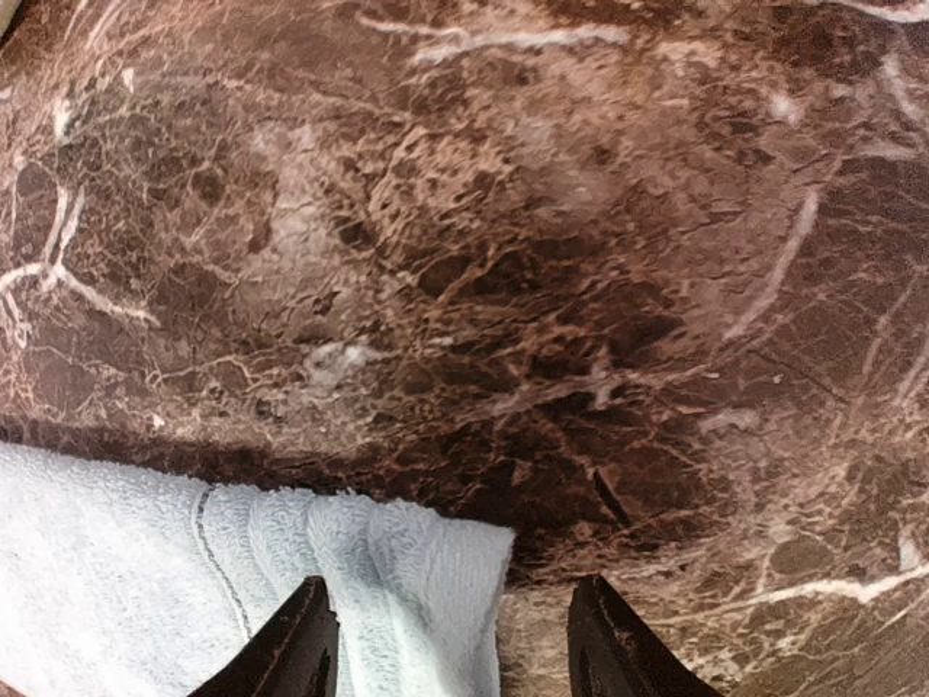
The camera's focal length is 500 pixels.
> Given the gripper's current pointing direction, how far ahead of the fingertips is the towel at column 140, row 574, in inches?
Around 0.7 inches
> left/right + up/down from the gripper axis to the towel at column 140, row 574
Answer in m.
Left: 0.095 meters / down: 0.027 meters
